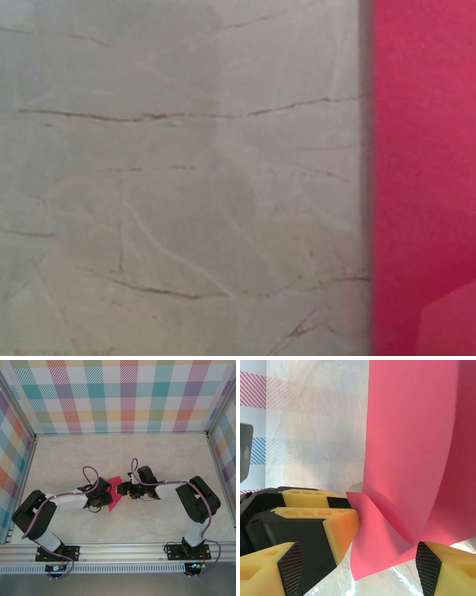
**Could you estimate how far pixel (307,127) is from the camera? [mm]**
From the lens, pixel (307,127) is about 91 millimeters away.

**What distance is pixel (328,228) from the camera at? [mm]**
The distance between the camera and pixel (328,228) comes out to 94 millimeters.

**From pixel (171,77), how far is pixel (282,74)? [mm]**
The Euclidean distance from pixel (171,77) to pixel (282,74) measures 15 millimeters.

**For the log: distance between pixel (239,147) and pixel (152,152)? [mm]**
distance from pixel (239,147) to pixel (152,152) is roughly 11 millimeters

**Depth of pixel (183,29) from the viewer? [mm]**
From the lens, pixel (183,29) is about 86 millimeters away.

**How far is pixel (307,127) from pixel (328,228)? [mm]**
The direct distance between pixel (307,127) and pixel (328,228) works out to 15 millimeters.

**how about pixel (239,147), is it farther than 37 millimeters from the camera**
yes

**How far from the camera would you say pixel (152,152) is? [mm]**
Measured from the camera, pixel (152,152) is 88 millimeters away.

